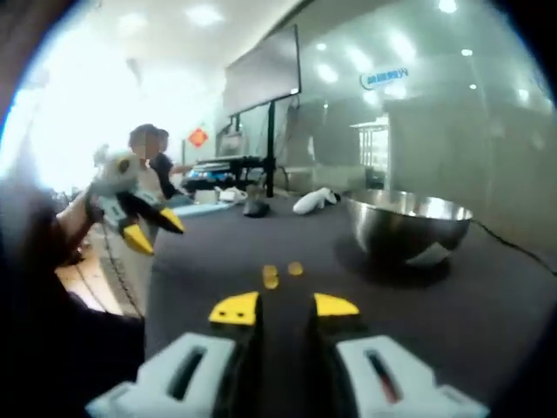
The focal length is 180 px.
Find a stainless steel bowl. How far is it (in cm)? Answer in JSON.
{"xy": [412, 230], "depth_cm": 14.2}
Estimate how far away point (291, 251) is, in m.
0.277
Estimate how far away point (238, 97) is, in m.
0.872
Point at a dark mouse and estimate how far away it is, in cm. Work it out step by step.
Position in the image: (254, 208)
Edges: (244, 207), (268, 210)
Size in pixels = sqrt((268 - 244)^2 + (210 - 207)^2) = 24 px
Real size: about 6.3 cm
Depth = focal length * real size / size in pixels = 180 * 6.3 / 24 = 47.2 cm
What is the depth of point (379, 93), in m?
0.562
